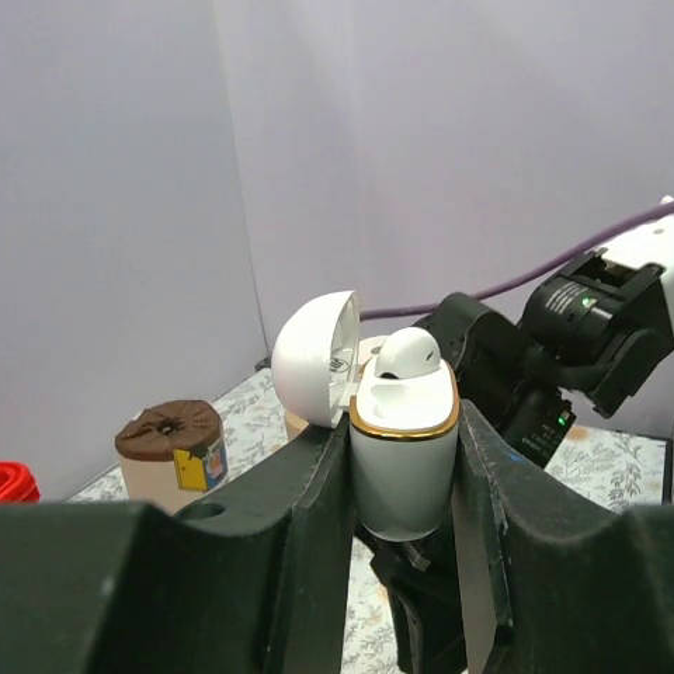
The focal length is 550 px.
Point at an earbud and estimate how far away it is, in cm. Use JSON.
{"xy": [410, 351], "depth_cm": 12.7}
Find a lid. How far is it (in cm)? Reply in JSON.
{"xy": [316, 344], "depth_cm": 10.4}
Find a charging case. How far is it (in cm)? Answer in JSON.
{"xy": [403, 420], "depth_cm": 10.7}
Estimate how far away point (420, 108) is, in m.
0.78
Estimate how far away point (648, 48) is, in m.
0.65
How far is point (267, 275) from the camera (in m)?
1.03
